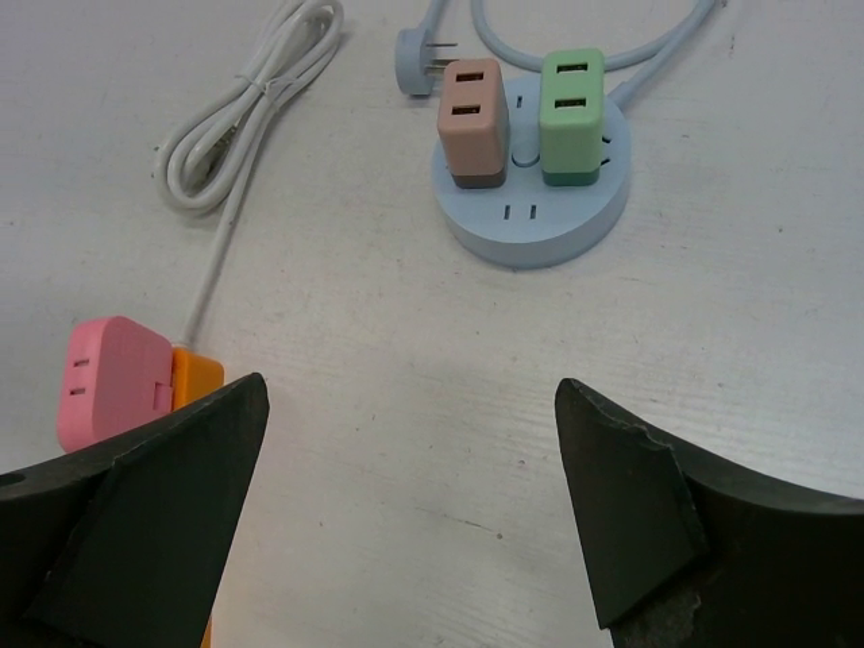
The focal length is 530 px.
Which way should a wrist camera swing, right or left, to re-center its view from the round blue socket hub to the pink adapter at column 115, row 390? left
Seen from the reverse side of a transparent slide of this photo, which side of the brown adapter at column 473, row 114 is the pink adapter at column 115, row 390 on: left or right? right
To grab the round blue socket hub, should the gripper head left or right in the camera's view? right
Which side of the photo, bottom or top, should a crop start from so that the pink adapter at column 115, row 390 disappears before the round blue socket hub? bottom
